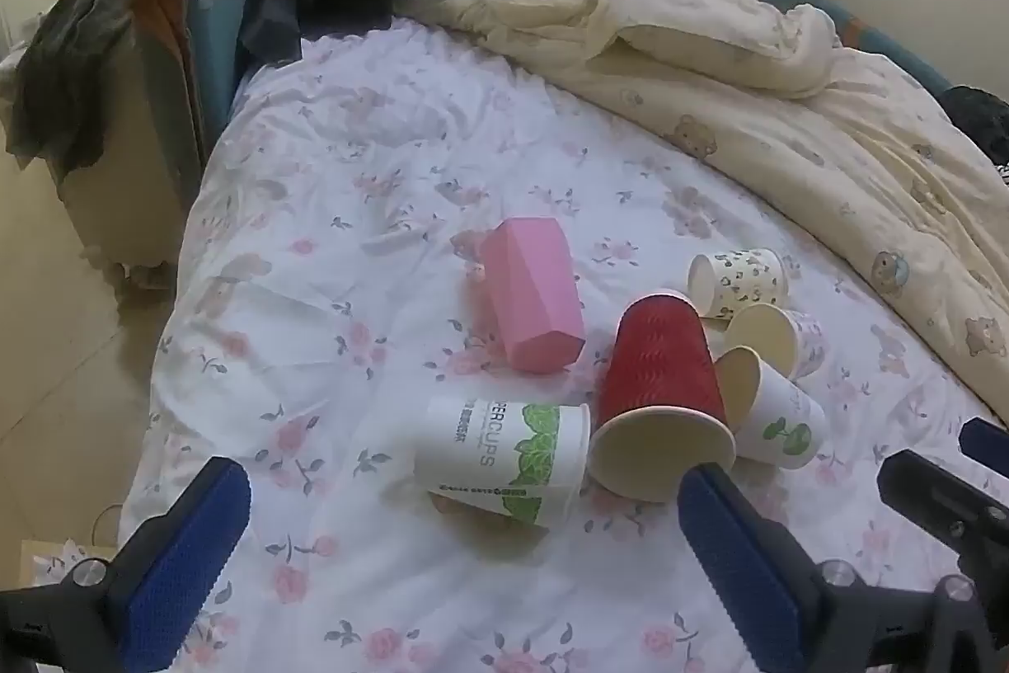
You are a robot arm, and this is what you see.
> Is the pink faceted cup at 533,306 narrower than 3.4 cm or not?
no
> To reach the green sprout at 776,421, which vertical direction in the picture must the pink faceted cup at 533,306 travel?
down
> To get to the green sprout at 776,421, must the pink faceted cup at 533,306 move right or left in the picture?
right
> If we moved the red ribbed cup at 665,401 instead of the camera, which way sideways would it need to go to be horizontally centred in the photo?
left
